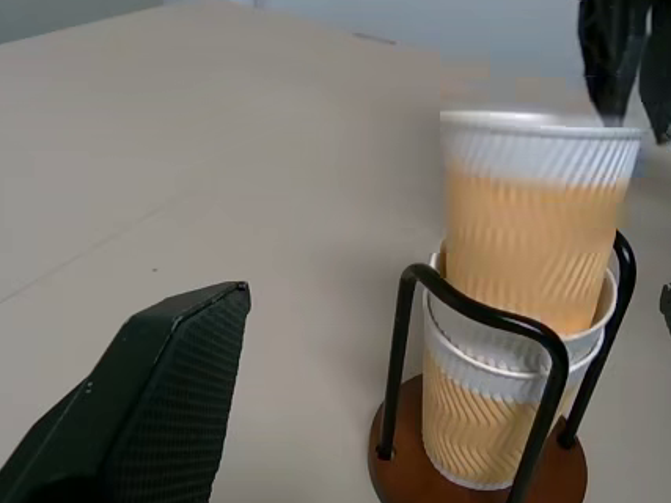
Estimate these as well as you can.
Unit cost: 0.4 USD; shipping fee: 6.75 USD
> Guess how far the paper cups at pixel (x=522, y=261) is from the lens. A rough figure will do.
The range from the camera to the paper cups at pixel (x=522, y=261) is 21 cm.
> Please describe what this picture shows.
A gripper's black fingers are seen near ribbed, two-toned cups stacked in a black wire holder with a brown base on a pale surface.
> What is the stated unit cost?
0.4 USD
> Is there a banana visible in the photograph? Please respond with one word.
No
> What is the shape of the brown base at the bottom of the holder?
The base is round.
> How far back from the lens is the spot at (x=489, y=466)? A rough figure will do.
The spot at (x=489, y=466) has a depth from the camera of 26 cm.
> So how far away from us is the spot at (x=552, y=189) in this picture? A rough figure will do.
Relative to the camera, the spot at (x=552, y=189) sits at a depth of 19 cm.
> If you measured straight from the paper cups at pixel (x=522, y=261) to the spot at (x=542, y=321) with a ruler, what would you get? A rough figure will do.
The 3D distance between the paper cups at pixel (x=522, y=261) and the spot at (x=542, y=321) comes to 3 cm.
